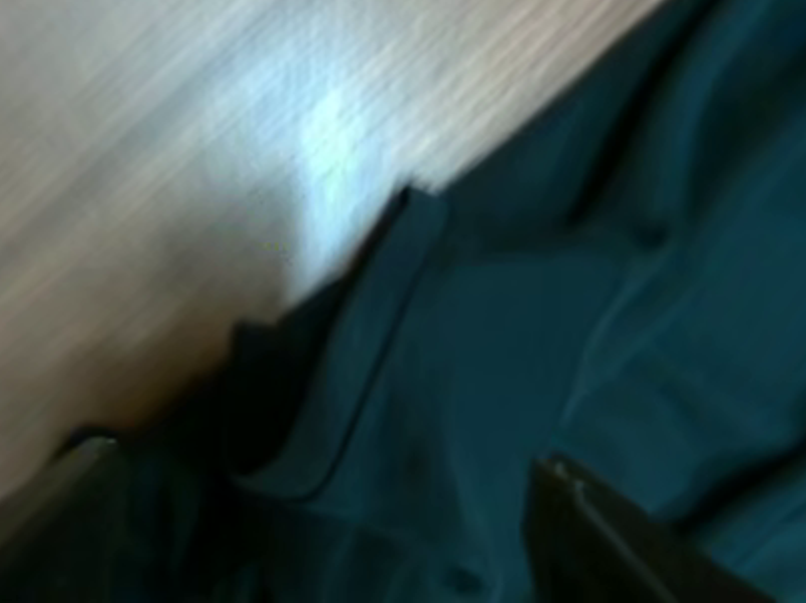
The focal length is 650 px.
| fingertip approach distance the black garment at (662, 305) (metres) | 0.120 |
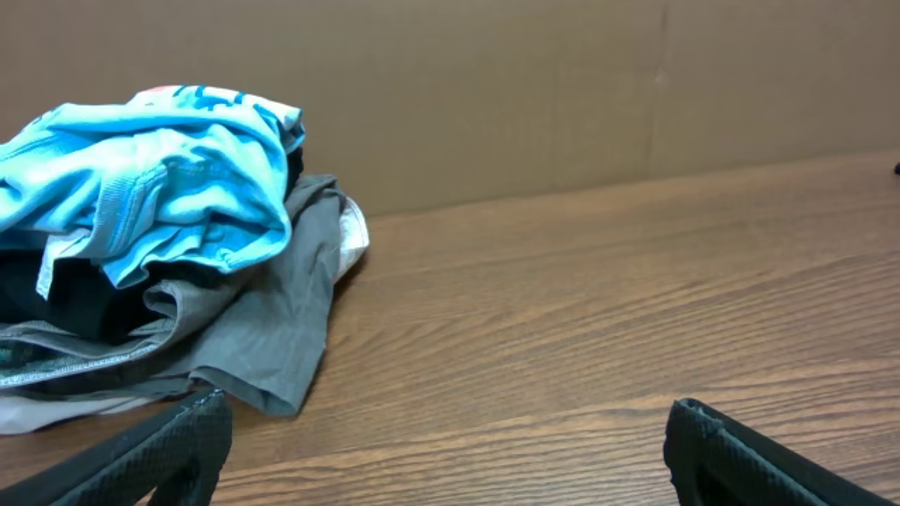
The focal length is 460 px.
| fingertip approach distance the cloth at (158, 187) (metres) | 0.182 |
